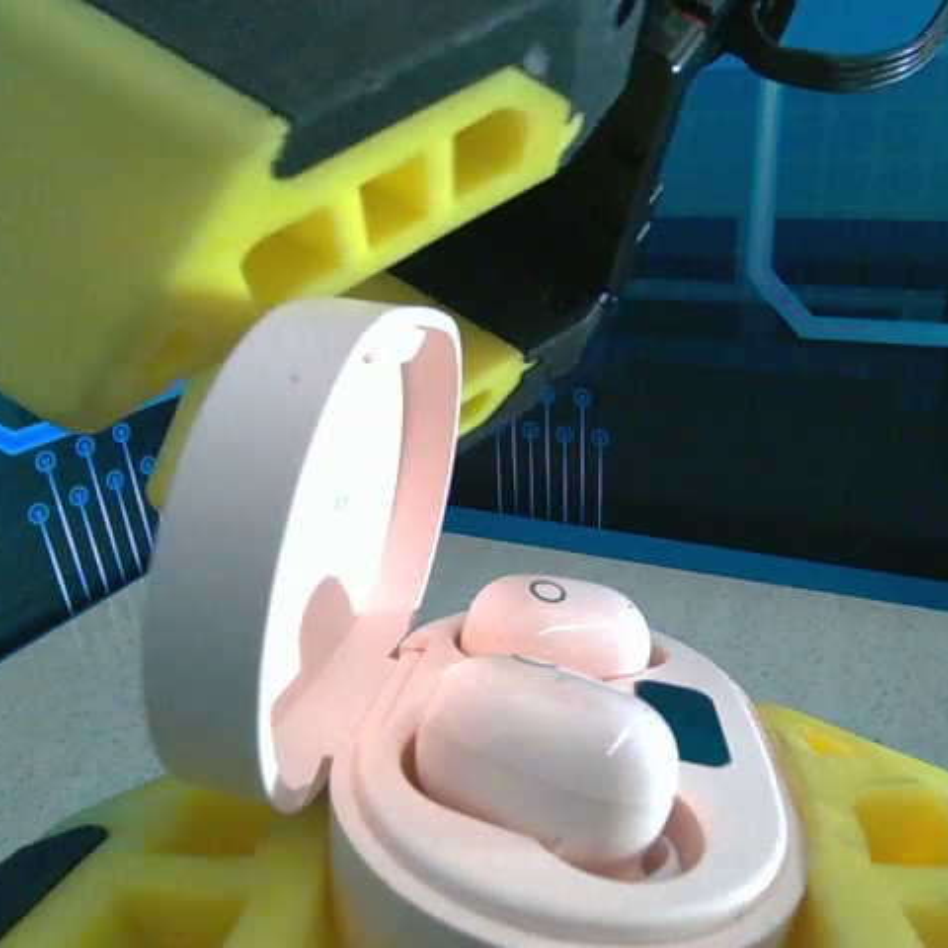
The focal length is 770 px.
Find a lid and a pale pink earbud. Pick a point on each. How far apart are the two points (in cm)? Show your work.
Lid: pixel (275, 522), depth ~ 4.5 cm
Pale pink earbud: pixel (569, 623), depth ~ 7.9 cm
Gap in the image plane ~ 2.2 cm
Depth gap = 7.9 - 4.5 = 3.4 cm
Total distance = sqrt(gap in the image plane**2 + depth gap**2) = sqrt(2.2**2 + 3.4**2) = 4.0 cm
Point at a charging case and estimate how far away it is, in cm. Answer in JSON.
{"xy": [303, 399], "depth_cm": 4.7}
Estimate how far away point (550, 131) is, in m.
0.08
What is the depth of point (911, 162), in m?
0.57
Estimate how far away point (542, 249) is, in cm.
14.4
